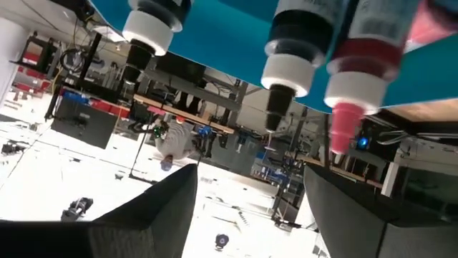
Going 7 centimeters along the direction the fingers point: short of the bottles seen at (293,49) still? Yes or no?
no

Could you tell me the side and height adjustment to line the gripper up with the bottles seen at (293,49), in centimetres? Reply in plain English.
2.2 centimeters right and 5.4 centimeters up to line up with the bottles seen at (293,49).

